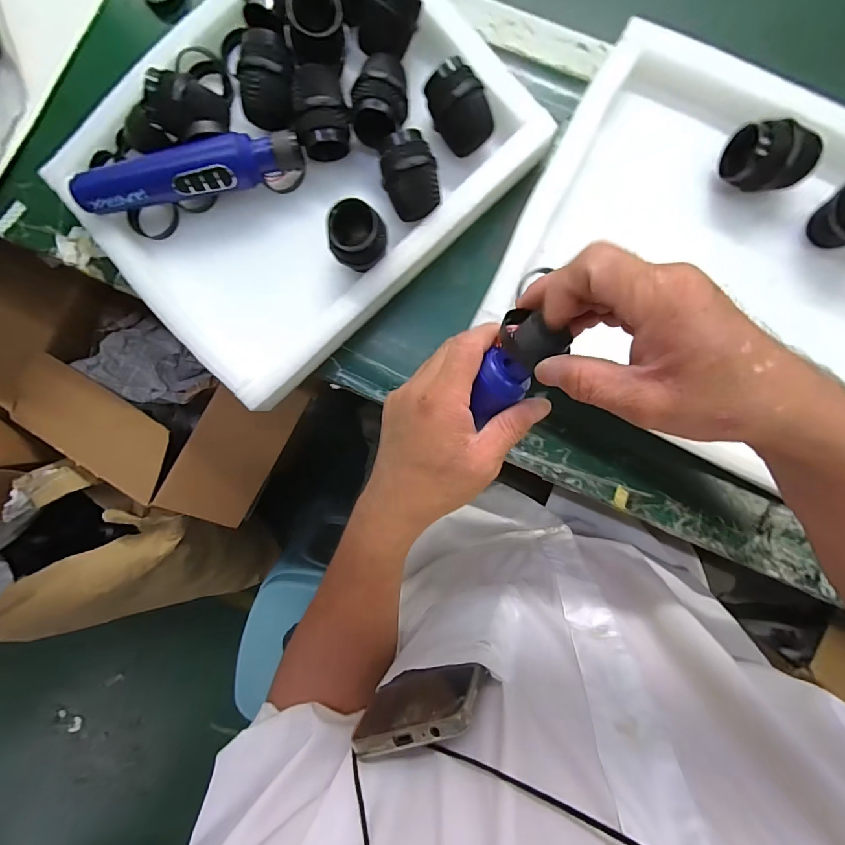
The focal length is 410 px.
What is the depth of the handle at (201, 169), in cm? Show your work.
Endpoints: (68, 186), (304, 158)
True span ≈ 20.1 cm
Apparent span = √((304 - 68)² + (186 - 158)²) = 238 px
Distance from the camera = focal length · true span / apparent span = 410 · 20.1 / 238 = 34.6 cm
